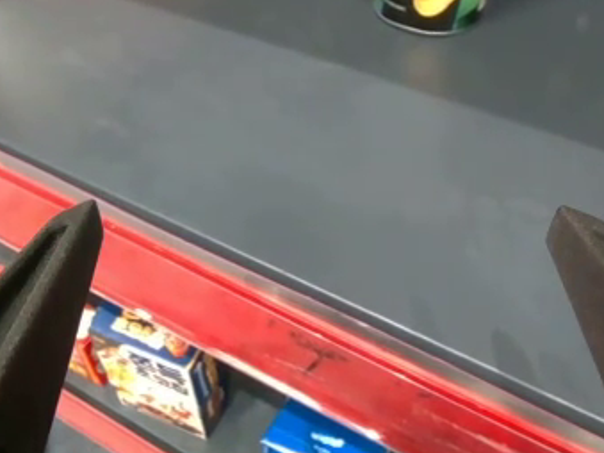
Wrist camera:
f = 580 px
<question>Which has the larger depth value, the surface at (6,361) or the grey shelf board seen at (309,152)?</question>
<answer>The grey shelf board seen at (309,152).</answer>
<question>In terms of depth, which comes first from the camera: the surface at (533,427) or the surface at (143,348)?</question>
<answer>The surface at (533,427).</answer>
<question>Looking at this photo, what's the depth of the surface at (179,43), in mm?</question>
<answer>Around 325 mm.</answer>
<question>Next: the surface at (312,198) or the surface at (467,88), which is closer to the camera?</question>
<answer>The surface at (312,198).</answer>
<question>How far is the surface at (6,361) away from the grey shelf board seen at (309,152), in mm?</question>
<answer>Around 207 mm.</answer>
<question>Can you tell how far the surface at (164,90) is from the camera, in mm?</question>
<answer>Around 298 mm.</answer>
